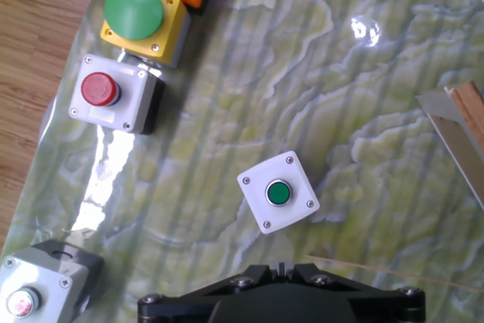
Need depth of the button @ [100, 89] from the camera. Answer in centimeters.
41

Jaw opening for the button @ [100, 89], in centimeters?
4

